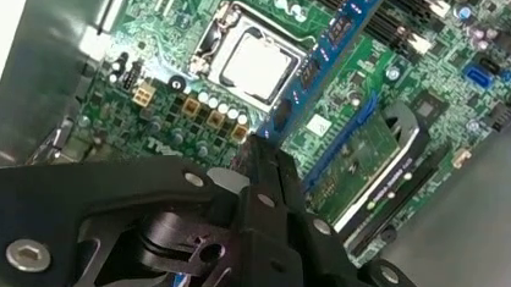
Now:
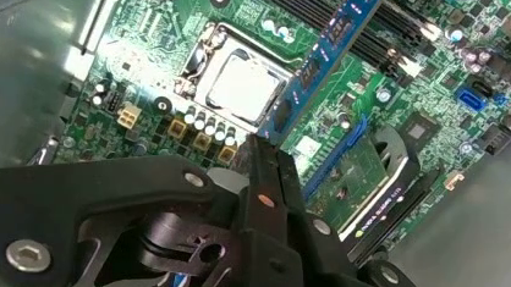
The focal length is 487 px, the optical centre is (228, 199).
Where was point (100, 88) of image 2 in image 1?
[116, 66]
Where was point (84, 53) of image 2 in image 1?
[100, 33]
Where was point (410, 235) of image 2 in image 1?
[417, 214]
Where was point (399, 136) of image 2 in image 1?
[409, 110]
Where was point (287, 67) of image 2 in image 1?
[299, 46]
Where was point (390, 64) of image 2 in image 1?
[400, 41]
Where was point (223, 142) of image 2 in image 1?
[235, 120]
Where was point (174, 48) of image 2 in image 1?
[189, 26]
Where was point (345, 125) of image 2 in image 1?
[355, 102]
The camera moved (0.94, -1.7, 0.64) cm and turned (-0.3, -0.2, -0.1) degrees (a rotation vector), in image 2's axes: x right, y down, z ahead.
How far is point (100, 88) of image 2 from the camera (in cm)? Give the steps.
In image 1: (116, 66)
Lens distortion: small
Corrected for the turn = (116, 66) rotated by (0.3, 0.2, 0.1) degrees = (118, 63)
Parallax in y = 63 - 88 = -25 px
Pixels from centre = 63 - 199 = -136 px
Depth = (focal length * move down - pixels from centre * move ahead) / parallax = (487 * (-1.7) - (-136) * 0.64) / (-25) = (-827.9 - (-87.04)) / (-25) = -740.86 / (-25) = 29.6 cm
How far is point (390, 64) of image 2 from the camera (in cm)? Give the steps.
In image 1: (400, 41)
Lens distortion: small
Corrected for the turn = (400, 41) rotated by (0.3, 0.2, 0.1) degrees = (402, 38)
Parallax in y = 38 - 64 = -26 px
Pixels from centre = 38 - 199 = -161 px
Depth = (focal length * move down - pixels from centre * move ahead) / parallax = (487 * (-1.7) - (-161) * 0.64) / (-26) = (-827.9 - (-103.04)) / (-26) = -724.86 / (-26) = 27.9 cm
